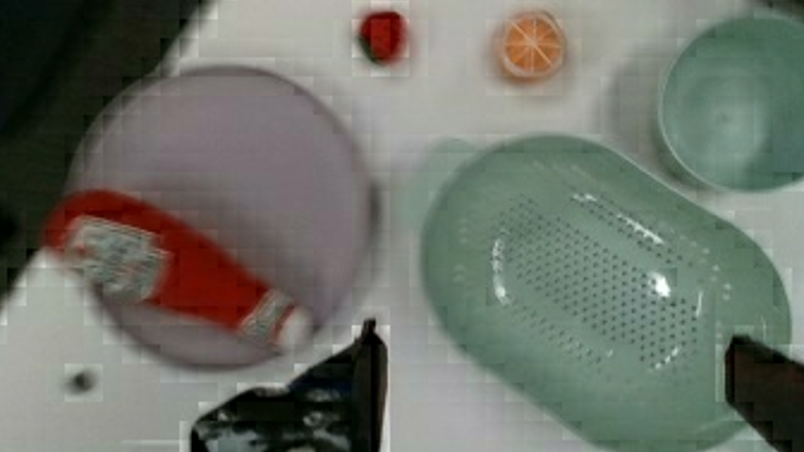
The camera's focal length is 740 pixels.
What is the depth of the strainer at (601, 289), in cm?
53.6
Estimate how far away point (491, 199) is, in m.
0.54
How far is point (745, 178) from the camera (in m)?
0.55
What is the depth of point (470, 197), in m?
0.54
